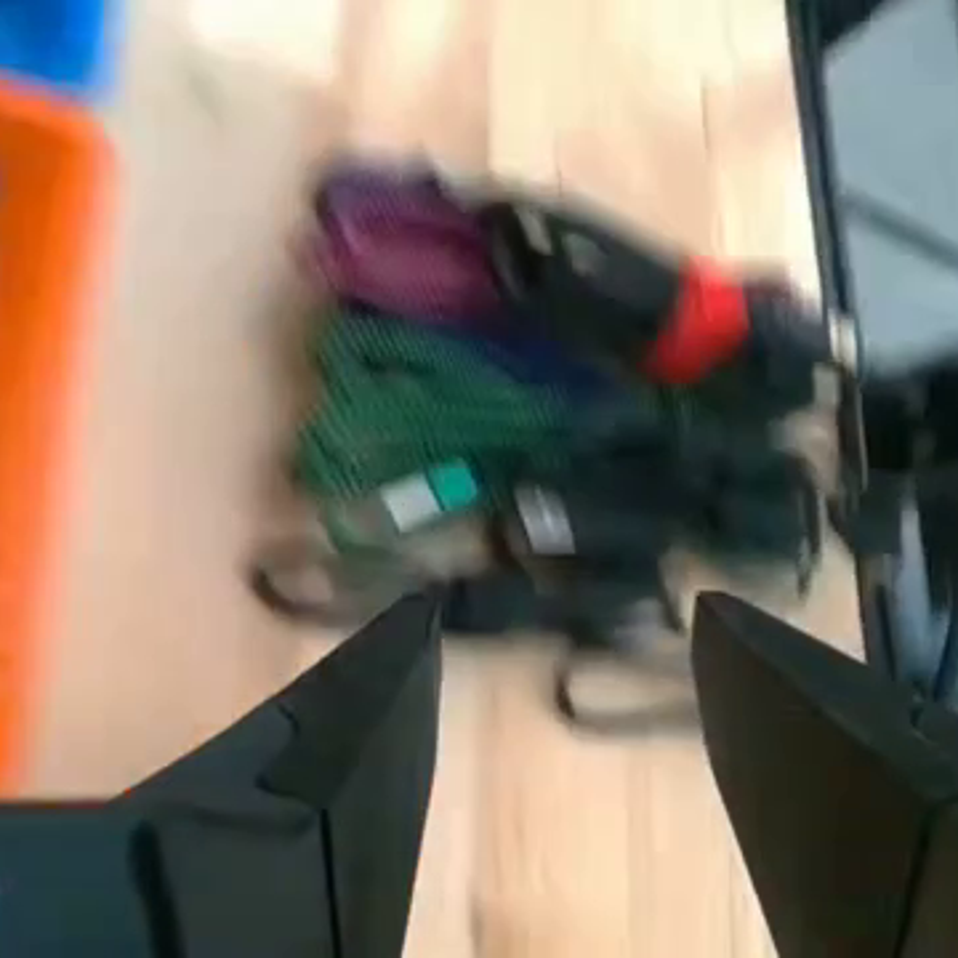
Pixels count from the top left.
Sweeping your eyes across from the left edge, would the blue basket at x=35, y=38 be seen before or after the midpoint?
before
Would the blue basket at x=35, y=38 have to move rightward in the picture to reach its centre?
yes
